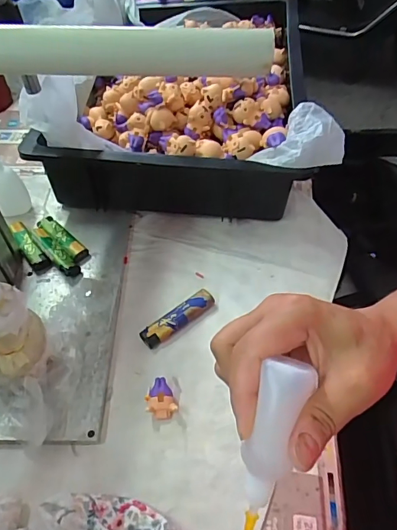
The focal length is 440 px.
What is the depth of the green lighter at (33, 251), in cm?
50.8
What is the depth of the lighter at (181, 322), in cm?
43.3
